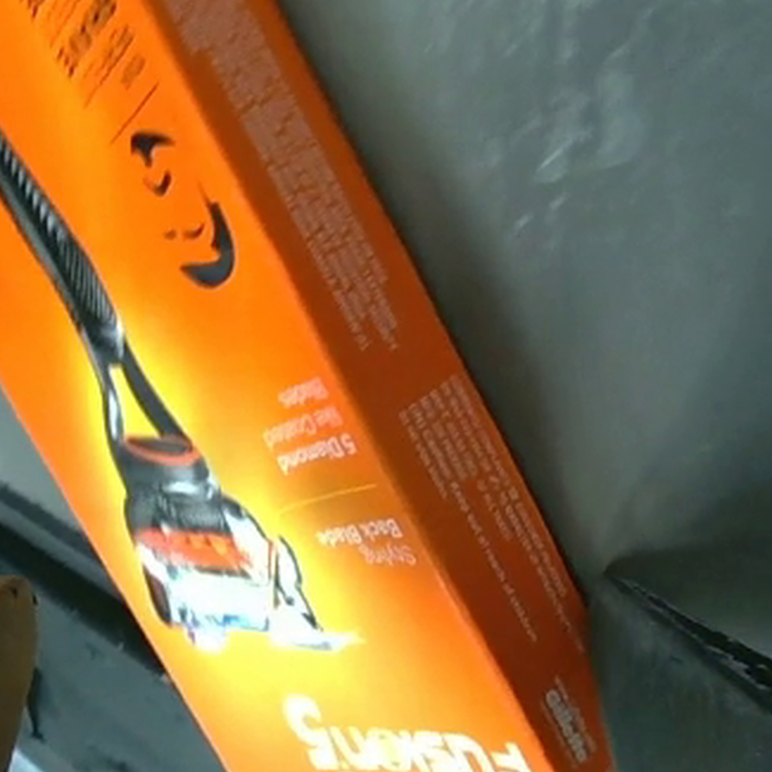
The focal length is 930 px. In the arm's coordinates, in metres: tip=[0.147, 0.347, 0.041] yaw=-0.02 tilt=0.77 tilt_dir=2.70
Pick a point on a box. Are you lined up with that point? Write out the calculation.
Box: at (122, 169)
Spot straight below the gripper: (341, 573)
Gap right in the image ≈ -0.042 m
Gap up in the image ≈ 0.058 m
Image right, in the arm's axes = (cos(yaw), sin(yaw)) = (cos(-0.02), sin(-0.02)) = (1.000, -0.020)
Image up, in the arm's axes = (-sin(yaw), cos(yaw)) = (0.020, 1.000)
Move = gap right × image right + gap up × image up = -0.042 × (1.000, -0.020) + 0.058 × (0.020, 1.000) = (-0.041, 0.059) m
New position = tip + move = (0.147, 0.347) + (-0.041, 0.059) = (0.106, 0.406) m
Length of the move = √((-0.041)² + 0.059²) = 0.072 m
Lined up (within 0.02 m)? 0.072 ≥ 0.02, so no
